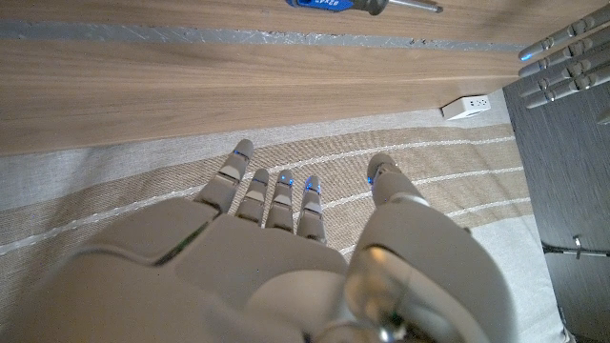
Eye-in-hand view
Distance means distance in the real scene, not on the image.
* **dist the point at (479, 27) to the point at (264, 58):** 0.344 m.
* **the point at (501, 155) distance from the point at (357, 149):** 0.634 m.
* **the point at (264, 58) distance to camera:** 0.276 m.
